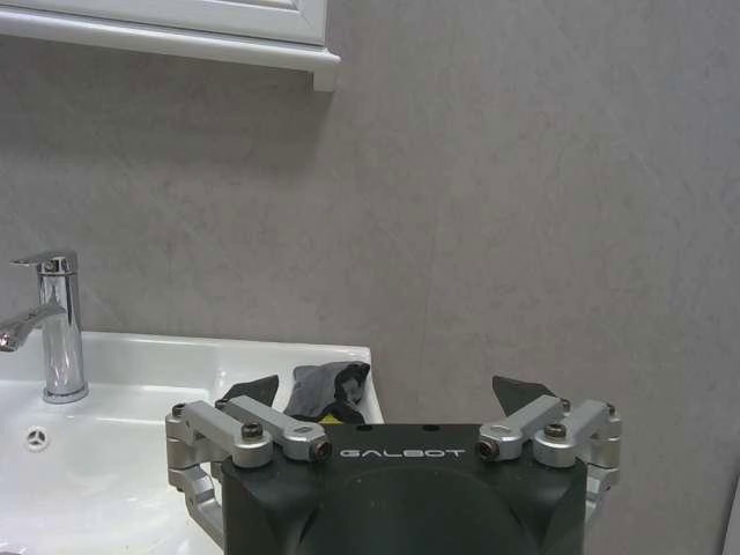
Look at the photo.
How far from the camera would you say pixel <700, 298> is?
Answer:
The range from the camera to pixel <700, 298> is 68.0 cm.
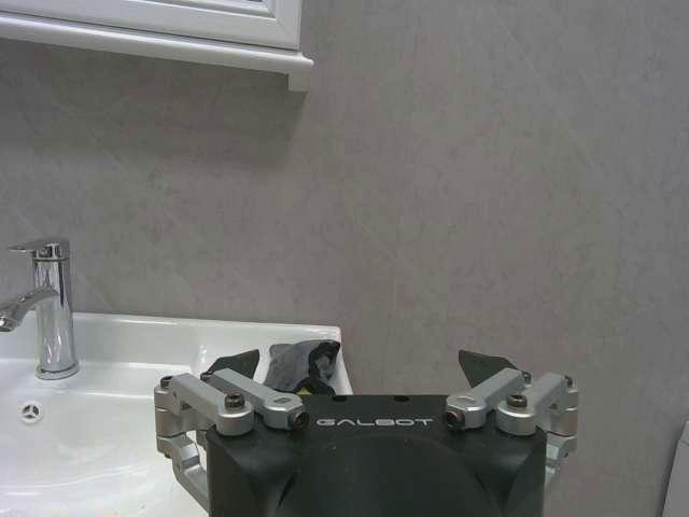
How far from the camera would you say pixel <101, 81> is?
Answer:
The range from the camera to pixel <101, 81> is 58.0 cm.
